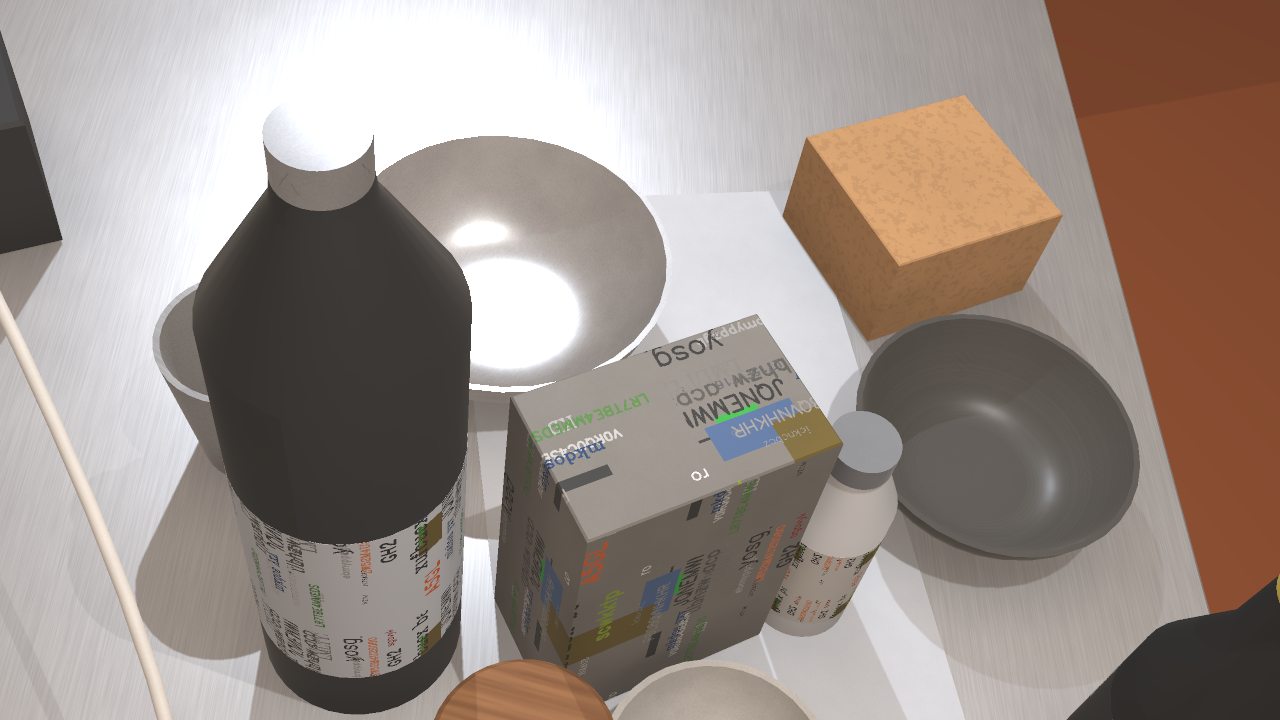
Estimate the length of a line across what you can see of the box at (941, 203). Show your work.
Actual size ≈ 12.9 cm
Edges: (805, 249), (1029, 175)
Size in the image = √((1029 - 805)² + (249 - 175)²) = 236 px
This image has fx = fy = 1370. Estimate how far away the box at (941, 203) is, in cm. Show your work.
Distance = focal length · actual size / size in the image = 1370 · 12.9 / 236 = 74.9 cm
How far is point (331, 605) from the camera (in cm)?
51.5
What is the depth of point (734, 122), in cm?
85.1
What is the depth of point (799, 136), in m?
0.85
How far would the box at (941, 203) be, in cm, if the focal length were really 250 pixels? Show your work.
Distance = focal length · actual size / size in the image = 250 · 12.9 / 236 = 13.7 cm
